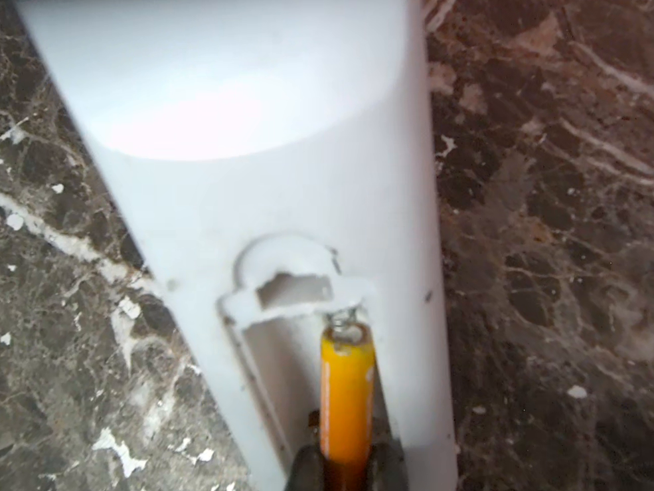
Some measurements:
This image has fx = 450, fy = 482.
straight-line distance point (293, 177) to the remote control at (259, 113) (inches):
0.4
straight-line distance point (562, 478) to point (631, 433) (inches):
0.8
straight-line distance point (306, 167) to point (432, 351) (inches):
1.6
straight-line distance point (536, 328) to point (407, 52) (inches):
3.8
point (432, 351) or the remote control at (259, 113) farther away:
point (432, 351)
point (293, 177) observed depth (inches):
2.4
